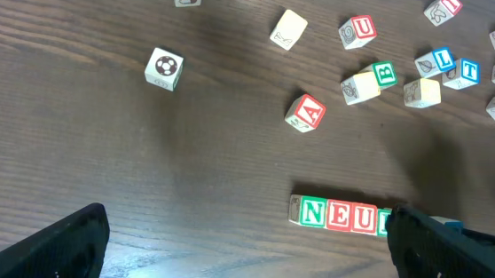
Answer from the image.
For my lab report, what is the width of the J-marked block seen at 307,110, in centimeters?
3.4 centimeters

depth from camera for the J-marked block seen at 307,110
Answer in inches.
12.5 inches

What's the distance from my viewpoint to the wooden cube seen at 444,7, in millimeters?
405 millimeters

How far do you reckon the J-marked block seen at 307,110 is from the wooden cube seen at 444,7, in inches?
10.9 inches

